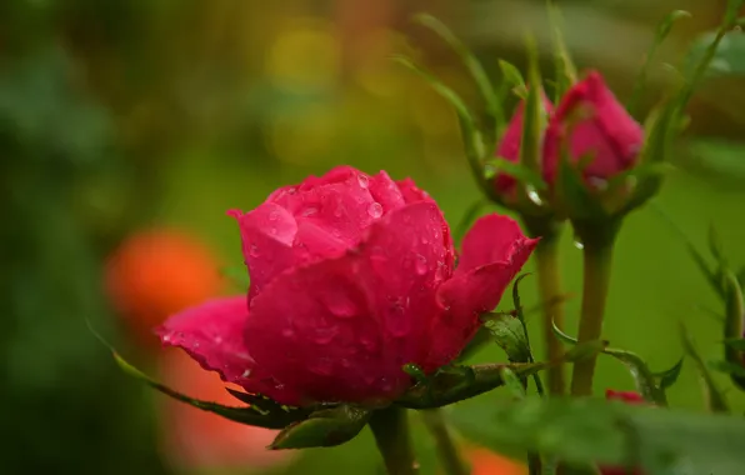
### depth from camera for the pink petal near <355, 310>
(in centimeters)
The camera is 21.6 centimeters from the pink petal near <355, 310>.

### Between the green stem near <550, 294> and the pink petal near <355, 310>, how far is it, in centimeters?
Somewhere around 6.1 centimeters.

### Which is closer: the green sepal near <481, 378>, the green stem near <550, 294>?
The green sepal is nearer the lens.

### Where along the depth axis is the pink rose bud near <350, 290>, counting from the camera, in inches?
Looks like 8.5 inches.

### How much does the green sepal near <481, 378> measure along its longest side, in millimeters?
Roughly 33 millimeters at its longest.

